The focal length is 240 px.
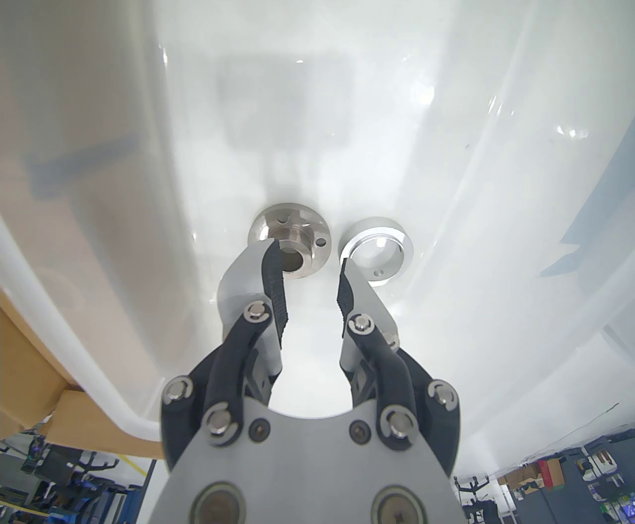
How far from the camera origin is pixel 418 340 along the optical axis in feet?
0.774

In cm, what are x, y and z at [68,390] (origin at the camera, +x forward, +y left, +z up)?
(28.7, 32.1, -16.5)

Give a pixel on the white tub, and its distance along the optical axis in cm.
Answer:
(99, 198), 9.2 cm

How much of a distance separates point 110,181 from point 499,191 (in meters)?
0.213

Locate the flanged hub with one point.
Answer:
[310, 235]

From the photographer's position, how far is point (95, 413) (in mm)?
274

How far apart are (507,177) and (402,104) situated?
0.272 feet

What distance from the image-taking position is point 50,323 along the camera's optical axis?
7.5cm

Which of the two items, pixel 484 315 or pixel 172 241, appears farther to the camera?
pixel 484 315

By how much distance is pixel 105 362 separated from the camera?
0.100 meters

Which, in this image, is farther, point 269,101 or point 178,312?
point 178,312

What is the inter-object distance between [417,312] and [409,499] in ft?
0.588

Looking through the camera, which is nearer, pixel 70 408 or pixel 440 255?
pixel 440 255

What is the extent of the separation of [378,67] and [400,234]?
3.51 inches

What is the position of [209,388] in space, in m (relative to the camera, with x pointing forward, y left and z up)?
(0.068, 0.029, -0.036)

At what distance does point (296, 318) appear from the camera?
0.210 meters

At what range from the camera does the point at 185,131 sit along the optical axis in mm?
123

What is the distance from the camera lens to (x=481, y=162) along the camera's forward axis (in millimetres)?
135

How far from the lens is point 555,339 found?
0.898 feet
